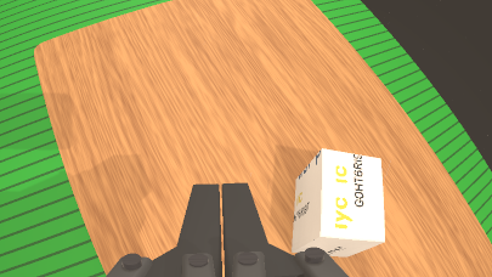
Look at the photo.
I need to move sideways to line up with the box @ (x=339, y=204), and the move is 75mm to the right.
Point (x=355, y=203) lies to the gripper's right.
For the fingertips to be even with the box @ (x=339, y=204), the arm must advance 75mm.
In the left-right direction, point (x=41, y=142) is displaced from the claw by 148mm to the left.
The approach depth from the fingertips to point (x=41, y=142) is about 145mm.
